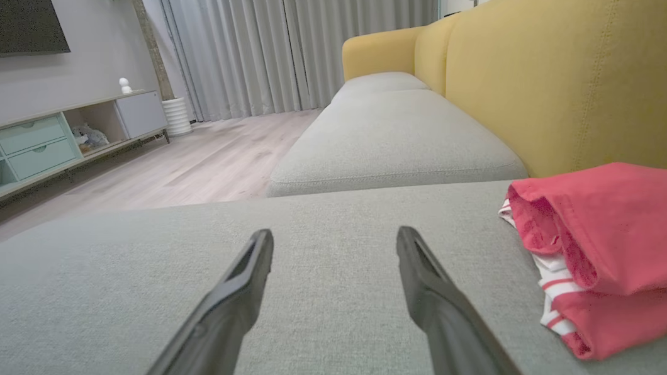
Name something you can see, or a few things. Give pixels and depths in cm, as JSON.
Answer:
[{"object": "yellow backrest", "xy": [606, 75], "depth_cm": 46.9}, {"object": "TV cabinet", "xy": [34, 144], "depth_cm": 174.1}, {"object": "garment", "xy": [625, 245], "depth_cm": 19.9}]

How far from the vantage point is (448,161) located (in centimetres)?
61.6

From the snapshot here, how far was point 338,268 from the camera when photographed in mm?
277

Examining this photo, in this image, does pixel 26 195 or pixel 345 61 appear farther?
pixel 345 61

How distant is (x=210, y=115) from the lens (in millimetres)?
3845

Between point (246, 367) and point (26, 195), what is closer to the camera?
point (246, 367)

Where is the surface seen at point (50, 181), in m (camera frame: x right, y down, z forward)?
(-2.029, -0.046, 2.159)

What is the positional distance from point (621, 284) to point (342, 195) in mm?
320

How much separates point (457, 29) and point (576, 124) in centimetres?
95.7

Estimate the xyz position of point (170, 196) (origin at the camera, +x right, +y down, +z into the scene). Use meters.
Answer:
(-0.853, 0.048, 1.616)

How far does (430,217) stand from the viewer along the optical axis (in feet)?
1.137

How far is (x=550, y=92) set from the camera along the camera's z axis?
56.9cm

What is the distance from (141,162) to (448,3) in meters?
2.802

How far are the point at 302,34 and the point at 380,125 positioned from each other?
298.4 cm

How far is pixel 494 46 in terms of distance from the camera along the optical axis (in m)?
0.853

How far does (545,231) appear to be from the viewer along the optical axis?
0.262 metres

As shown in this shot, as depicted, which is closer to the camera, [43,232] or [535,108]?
[43,232]

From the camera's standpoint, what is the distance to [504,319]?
0.209 m
